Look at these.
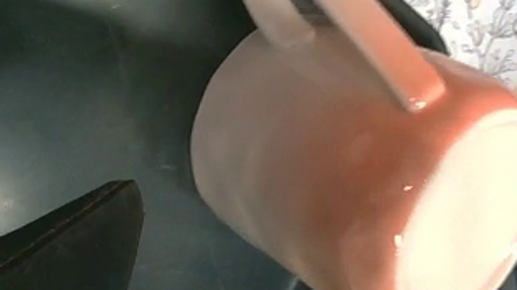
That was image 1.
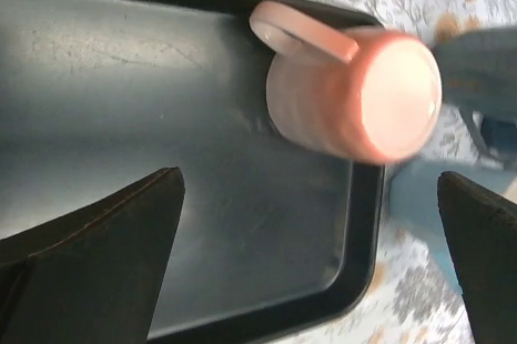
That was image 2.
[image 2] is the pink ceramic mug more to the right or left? right
